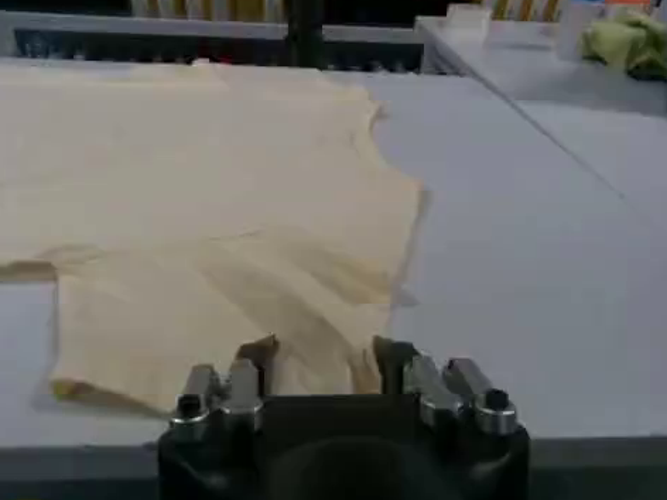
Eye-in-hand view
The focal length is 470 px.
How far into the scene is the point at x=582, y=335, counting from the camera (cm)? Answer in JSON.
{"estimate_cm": 25.9}
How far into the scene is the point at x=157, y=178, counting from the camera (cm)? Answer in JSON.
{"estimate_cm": 35.2}
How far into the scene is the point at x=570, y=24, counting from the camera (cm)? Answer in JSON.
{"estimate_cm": 91.1}
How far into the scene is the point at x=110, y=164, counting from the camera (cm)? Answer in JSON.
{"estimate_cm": 36.2}
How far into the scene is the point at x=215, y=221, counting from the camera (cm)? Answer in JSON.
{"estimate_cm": 31.2}
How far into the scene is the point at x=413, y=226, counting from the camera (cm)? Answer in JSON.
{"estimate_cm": 33.5}
